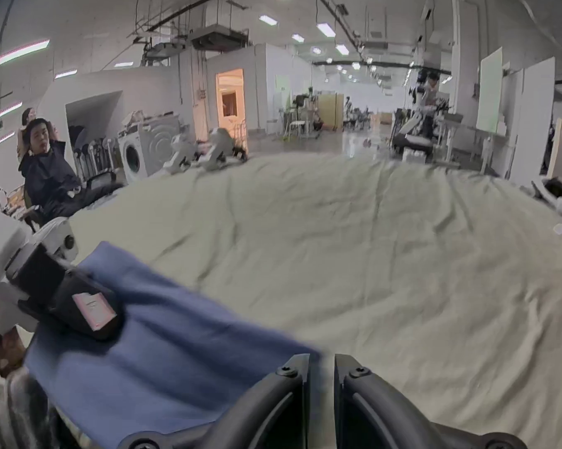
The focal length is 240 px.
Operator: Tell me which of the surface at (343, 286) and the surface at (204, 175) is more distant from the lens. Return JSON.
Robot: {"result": "surface at (204, 175)"}
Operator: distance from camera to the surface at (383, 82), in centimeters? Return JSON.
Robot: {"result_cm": 566.1}
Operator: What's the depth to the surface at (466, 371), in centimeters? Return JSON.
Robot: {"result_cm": 13.6}
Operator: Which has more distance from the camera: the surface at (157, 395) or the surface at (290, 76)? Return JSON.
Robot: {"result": "surface at (290, 76)"}
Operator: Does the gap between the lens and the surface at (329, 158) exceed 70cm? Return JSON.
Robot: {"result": true}
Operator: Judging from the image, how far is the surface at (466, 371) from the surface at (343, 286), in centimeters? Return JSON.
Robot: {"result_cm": 16.5}
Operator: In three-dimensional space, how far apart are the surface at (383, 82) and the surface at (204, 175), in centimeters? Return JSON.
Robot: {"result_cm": 696.4}
